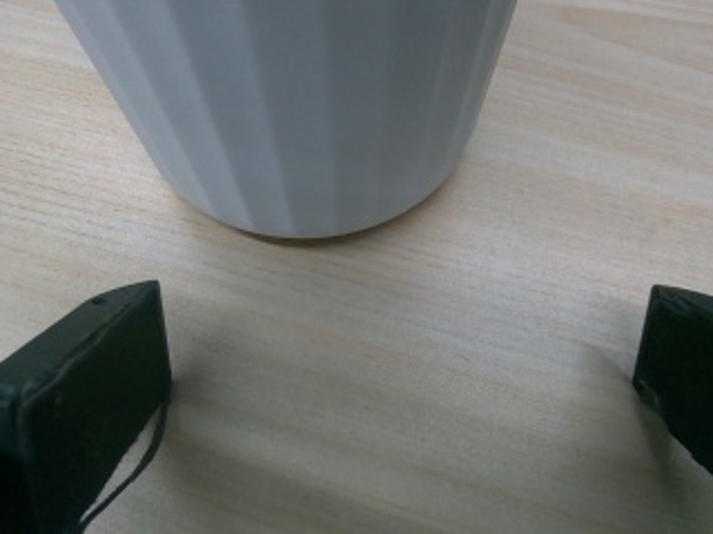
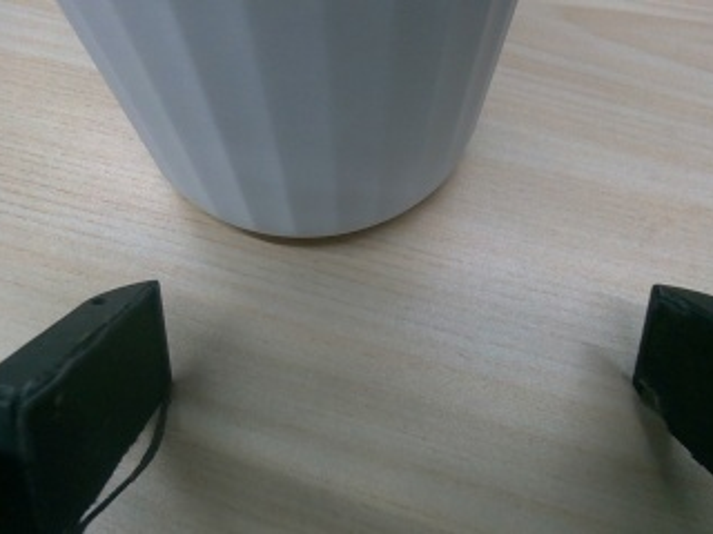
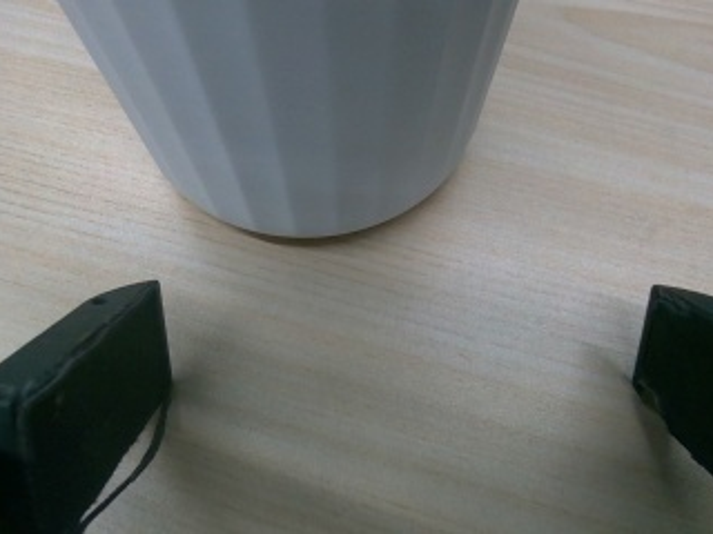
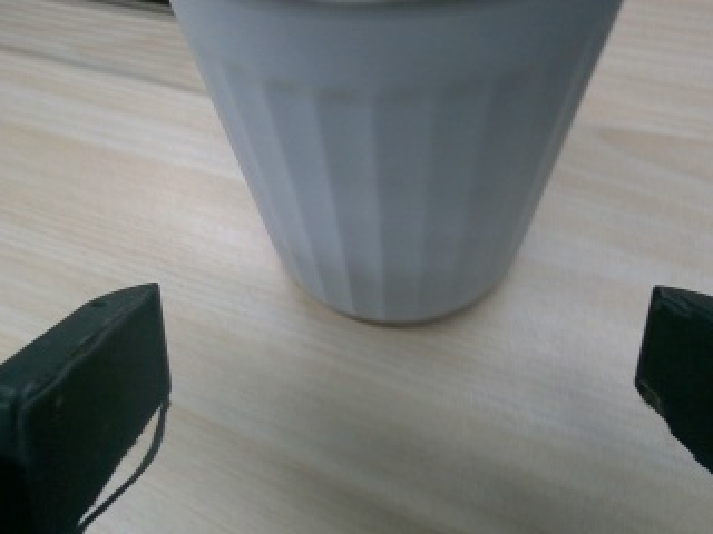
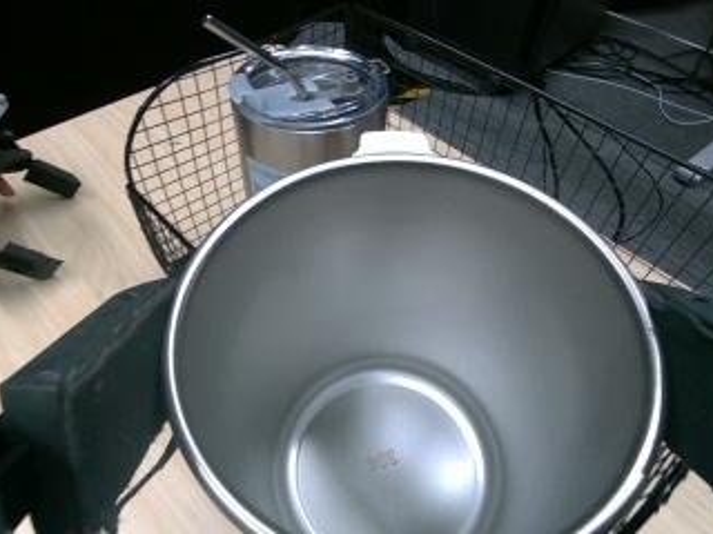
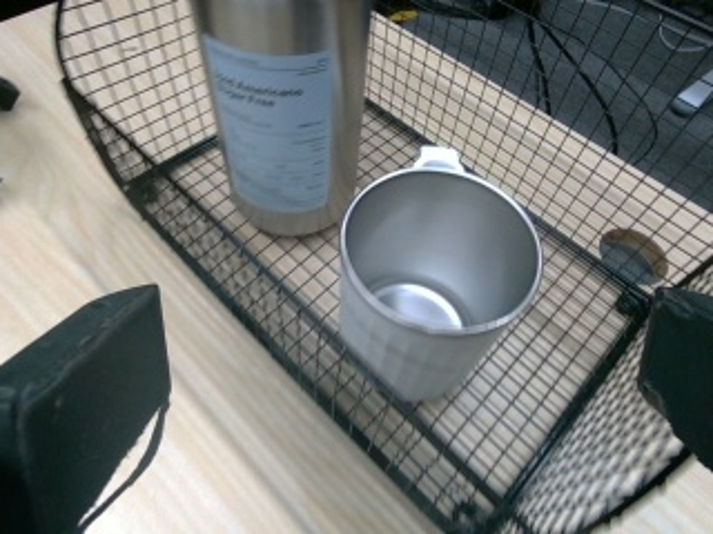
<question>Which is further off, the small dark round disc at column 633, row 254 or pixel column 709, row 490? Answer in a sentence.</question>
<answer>I'd go with the small dark round disc at column 633, row 254.</answer>
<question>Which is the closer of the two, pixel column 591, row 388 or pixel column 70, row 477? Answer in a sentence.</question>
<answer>That's pixel column 70, row 477.</answer>
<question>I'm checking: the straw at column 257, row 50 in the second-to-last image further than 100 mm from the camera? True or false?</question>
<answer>True.</answer>
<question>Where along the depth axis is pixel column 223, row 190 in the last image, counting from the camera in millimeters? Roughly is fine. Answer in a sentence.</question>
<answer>The camera is 357 mm from pixel column 223, row 190 in the last image.</answer>
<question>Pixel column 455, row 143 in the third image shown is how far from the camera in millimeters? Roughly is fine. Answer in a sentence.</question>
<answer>I'd estimate 102 mm.</answer>
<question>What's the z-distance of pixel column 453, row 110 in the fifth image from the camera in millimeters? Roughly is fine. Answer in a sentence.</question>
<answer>Its depth is about 1684 mm.</answer>
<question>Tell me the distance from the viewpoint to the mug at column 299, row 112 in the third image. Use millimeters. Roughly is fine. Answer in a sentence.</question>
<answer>That's 74 mm.</answer>
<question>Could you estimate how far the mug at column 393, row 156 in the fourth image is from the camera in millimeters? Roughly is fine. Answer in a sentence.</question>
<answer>It's 86 mm away.</answer>
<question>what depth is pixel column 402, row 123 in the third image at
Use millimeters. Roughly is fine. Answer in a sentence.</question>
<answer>Its depth is about 82 mm.</answer>
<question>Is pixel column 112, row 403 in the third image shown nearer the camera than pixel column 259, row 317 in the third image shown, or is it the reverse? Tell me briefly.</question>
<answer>Pixel column 112, row 403 in the third image shown.</answer>
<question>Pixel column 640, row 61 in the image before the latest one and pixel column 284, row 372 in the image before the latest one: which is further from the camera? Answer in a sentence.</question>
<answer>Pixel column 640, row 61 in the image before the latest one, it's more distant.</answer>
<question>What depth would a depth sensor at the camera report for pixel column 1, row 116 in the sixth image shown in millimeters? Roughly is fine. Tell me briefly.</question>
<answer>Close to 385 mm.</answer>
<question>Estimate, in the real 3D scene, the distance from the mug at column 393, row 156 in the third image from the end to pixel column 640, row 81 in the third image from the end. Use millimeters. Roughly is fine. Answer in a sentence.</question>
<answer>It comes to 168 mm.</answer>
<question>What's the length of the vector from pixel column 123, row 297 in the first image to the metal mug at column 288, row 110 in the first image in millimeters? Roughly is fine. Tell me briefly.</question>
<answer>Around 39 mm, point to point.</answer>
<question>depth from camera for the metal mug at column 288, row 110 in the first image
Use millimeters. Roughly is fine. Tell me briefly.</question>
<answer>73 mm from the camera.</answer>
